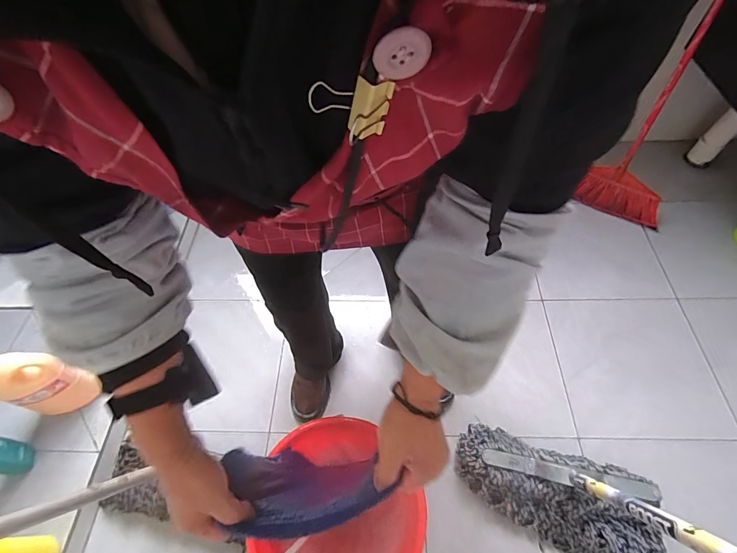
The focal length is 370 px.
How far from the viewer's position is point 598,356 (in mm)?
1074

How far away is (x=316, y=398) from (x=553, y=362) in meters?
0.67

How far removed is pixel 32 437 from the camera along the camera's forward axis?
0.88 meters

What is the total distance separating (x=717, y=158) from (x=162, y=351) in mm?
1834

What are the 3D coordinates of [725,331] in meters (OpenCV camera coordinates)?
(1.207, 0.186, 1.249)

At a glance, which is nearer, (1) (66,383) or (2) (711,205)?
(1) (66,383)

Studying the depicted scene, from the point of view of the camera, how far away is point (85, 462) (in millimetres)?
863

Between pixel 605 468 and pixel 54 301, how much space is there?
1.06 metres

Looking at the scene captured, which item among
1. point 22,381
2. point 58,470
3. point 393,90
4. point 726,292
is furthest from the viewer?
point 726,292

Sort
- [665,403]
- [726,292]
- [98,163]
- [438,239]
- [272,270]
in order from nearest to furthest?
[98,163] → [438,239] → [272,270] → [665,403] → [726,292]

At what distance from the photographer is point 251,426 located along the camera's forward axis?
954mm

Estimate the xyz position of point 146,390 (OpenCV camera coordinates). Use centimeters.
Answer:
(-21.1, 10.9, 35.2)

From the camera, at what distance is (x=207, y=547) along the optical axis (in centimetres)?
79.4

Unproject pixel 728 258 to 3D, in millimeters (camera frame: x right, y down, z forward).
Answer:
(1252, -61, 1286)

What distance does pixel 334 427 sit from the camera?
0.73 m

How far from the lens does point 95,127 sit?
0.17 metres

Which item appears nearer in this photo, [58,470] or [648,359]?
[58,470]

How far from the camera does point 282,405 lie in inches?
39.43

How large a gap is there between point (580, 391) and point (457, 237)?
934 millimetres

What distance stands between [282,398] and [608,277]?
1081 mm

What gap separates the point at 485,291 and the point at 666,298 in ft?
3.81

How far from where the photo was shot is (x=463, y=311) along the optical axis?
0.32 metres
